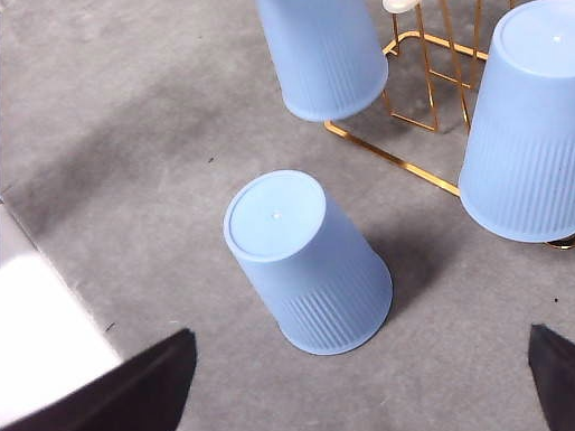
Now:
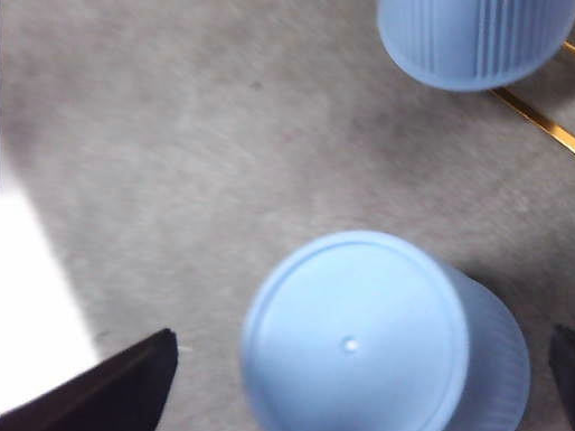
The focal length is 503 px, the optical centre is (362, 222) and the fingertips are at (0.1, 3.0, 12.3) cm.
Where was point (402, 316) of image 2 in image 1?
[299, 200]
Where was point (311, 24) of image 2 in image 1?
[244, 121]
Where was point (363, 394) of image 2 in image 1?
[280, 231]
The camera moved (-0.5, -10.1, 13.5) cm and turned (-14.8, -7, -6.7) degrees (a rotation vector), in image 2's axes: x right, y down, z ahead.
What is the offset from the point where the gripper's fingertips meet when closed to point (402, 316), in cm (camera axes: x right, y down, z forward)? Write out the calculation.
In image 1: (299, 200)
Lens distortion: small
Corrected for the turn = (299, 200) rotated by (14.8, 7, 6.7) degrees = (370, 62)
Parallax in y = 62 − 316 = -254 px
Pixels from centre = 62 − 222 = -160 px
Depth = (focal length × move down − pixels from centre × move ahead) / parallax = (503 × (-10.1) − (-160) × 13.5) / (-254) = (-5080.3 − (-2160)) / (-254) = -2920.3 / (-254) = 11.5 cm
Right of the camera = (x − centre x) × depth / focal length = (402 − 362) × 11.5 / 503 = 0.9 cm
Down from the camera = (y − centre y) × depth / focal length = (316 − 222) × 11.5 / 503 = 2.1 cm
Offset = (right, down, depth) − fingertips = (0.9, 2.1, 11.5) − (0.1, 3.0, 12.3) = (0.8, -0.9, -0.8) cm
If I closed now, would that point be between the fingertips? maybe
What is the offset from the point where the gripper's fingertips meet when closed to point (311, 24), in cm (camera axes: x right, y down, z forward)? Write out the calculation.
In image 1: (244, 121)
Lens distortion: small
Corrected for the turn = (244, 121) rotated by (14.8, 7, 6.7) degrees = (321, -32)
Parallax in y = -32 − 24 = -56 px
Pixels from centre = -32 − 222 = -254 px
Depth = (focal length × move down − pixels from centre × move ahead) / parallax = (503 × (-10.1) − (-254) × 13.5) / (-56) = (-5080.3 − (-3429)) / (-56) = -1651.3 / (-56) = 29.5 cm
Right of the camera = (x − centre x) × depth / focal length = (311 − 362) × 29.5 / 503 = -3.0 cm
Down from the camera = (y − centre y) × depth / focal length = (24 − 222) × 29.5 / 503 = -11.6 cm
Offset = (right, down, depth) − fingertips = (-3.0, -11.6, 29.5) − (0.1, 3.0, 12.3) = (-3.1, -14.6, 17.2) cm
If I closed now, would that point be between the fingertips? no
